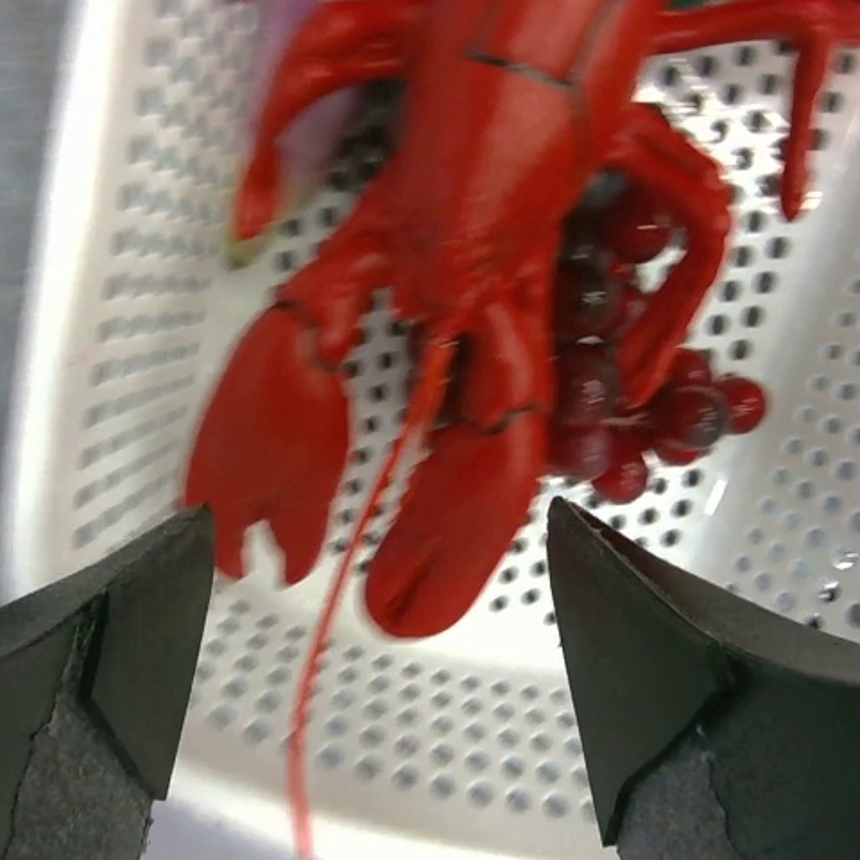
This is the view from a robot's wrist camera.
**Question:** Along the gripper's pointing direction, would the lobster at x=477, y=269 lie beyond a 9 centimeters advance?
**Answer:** nope

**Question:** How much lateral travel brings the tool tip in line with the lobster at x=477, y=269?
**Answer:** 2.2 centimeters to the right

